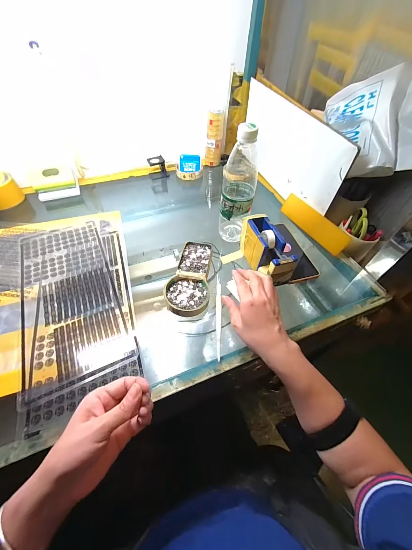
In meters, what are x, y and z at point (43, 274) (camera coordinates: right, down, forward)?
(-0.318, -0.001, 0.446)

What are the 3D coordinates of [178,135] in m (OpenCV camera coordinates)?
(-0.086, -0.435, 0.712)

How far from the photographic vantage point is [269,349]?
1.035ft

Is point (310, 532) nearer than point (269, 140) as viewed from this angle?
Yes

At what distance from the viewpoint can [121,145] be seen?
692mm

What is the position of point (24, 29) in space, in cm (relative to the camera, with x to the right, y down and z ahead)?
(-43.1, -58.3, 54.0)

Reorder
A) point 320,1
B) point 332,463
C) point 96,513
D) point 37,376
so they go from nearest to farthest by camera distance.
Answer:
point 332,463 < point 37,376 < point 96,513 < point 320,1

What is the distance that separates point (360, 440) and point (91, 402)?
12.88 inches

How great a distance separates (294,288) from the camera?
659mm

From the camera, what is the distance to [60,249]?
49.0 centimetres

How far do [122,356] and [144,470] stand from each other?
0.353 meters

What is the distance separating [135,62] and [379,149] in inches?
25.93

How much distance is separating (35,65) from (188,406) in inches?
36.54

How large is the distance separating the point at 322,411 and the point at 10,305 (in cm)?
52.3

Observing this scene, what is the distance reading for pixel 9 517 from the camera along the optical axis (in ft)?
0.656

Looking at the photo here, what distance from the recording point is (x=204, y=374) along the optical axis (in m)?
0.346

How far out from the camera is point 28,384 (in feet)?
1.069

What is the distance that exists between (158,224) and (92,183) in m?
0.237

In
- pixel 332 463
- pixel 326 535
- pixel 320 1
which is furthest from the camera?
pixel 320 1

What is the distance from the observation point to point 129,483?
49.6 cm

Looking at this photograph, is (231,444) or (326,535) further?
(231,444)

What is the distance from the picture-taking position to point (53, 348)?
0.356 meters

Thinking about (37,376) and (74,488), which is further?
(37,376)
